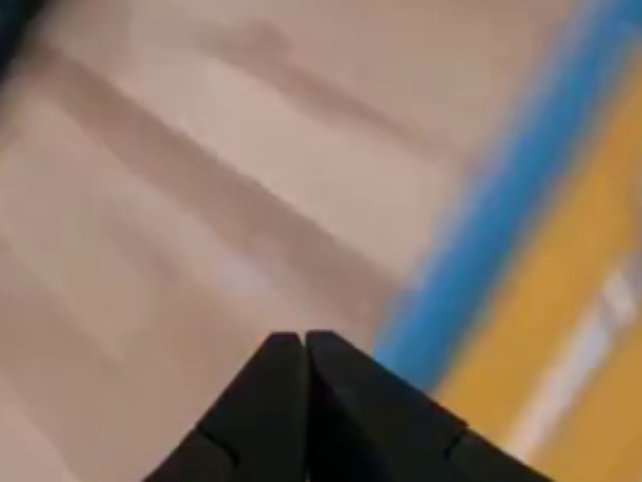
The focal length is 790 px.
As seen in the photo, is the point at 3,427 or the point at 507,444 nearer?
the point at 507,444

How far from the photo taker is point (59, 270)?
0.347 m

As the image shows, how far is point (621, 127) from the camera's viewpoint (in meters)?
0.229

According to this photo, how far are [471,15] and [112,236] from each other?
172 mm

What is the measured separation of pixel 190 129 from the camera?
1.080ft

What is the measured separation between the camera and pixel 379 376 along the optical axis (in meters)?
0.090

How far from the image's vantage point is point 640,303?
0.216 meters

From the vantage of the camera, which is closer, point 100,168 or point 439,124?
point 439,124

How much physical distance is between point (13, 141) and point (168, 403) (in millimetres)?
177

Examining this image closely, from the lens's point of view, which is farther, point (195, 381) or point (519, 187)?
point (195, 381)

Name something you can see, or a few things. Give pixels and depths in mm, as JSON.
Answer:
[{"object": "napkin", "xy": [536, 325], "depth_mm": 226}]

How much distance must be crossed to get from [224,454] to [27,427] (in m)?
0.295

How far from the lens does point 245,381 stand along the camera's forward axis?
0.087 meters

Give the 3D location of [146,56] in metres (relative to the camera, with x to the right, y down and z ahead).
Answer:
(-0.081, -0.086, 0.356)

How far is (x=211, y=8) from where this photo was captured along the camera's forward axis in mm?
342

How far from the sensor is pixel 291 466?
0.068m

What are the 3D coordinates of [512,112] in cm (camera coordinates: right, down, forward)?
(6.0, -4.1, 26.1)

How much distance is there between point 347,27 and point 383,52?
21 millimetres
